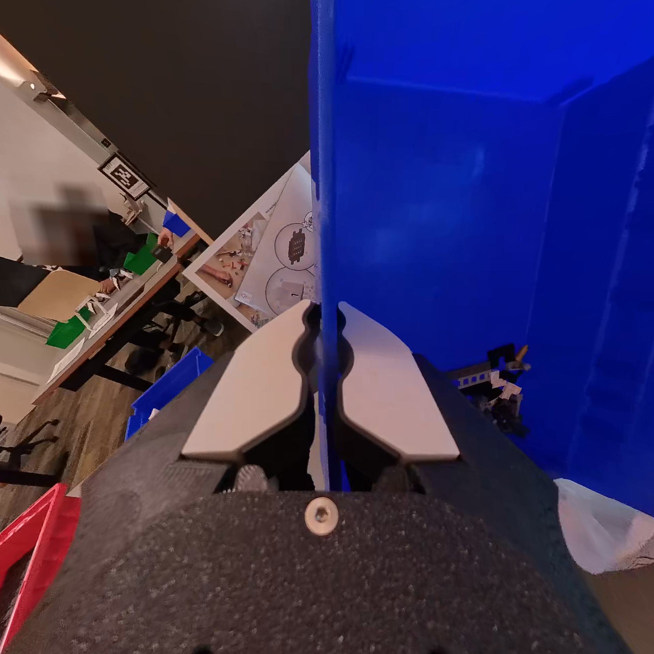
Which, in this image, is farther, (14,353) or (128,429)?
(14,353)

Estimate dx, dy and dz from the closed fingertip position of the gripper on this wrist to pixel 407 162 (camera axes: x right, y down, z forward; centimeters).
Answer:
(5.3, -9.8, 3.6)

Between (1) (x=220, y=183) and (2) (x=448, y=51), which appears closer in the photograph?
(2) (x=448, y=51)

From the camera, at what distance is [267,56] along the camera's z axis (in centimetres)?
28.9

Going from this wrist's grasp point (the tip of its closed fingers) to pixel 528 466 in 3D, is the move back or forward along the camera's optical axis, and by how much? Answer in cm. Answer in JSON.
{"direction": "back", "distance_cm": 8.1}

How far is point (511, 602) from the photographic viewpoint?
0.132 feet

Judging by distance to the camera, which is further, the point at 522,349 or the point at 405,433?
the point at 522,349

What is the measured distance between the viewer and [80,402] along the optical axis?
3.22 meters

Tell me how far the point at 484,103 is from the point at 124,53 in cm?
33.3

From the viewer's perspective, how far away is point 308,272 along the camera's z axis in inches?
13.36

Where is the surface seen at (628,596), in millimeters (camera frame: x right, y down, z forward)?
(238, 213, 217)

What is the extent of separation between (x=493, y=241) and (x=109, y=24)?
39.9 centimetres

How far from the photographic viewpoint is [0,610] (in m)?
0.48

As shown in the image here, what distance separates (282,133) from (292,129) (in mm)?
12

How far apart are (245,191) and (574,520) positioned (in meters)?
0.47

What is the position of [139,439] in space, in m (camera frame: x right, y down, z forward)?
(-0.045, 0.027, 0.065)

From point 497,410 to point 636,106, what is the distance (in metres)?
0.21

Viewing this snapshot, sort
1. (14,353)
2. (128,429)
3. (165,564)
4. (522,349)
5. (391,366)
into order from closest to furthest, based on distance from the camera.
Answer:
(165,564) < (391,366) < (522,349) < (128,429) < (14,353)

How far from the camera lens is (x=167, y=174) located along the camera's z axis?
30.4 cm

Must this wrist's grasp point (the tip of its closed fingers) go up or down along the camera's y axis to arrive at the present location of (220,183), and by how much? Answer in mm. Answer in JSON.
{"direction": "up", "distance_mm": 157}

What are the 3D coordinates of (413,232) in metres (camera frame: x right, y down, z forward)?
(0.060, -0.066, 0.191)

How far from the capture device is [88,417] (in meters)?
2.84

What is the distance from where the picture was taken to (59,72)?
260mm

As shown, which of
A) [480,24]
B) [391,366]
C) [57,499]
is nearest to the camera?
[391,366]

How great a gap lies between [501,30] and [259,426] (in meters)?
0.22

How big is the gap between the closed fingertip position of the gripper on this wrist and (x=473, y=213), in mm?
139

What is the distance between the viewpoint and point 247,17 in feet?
0.91
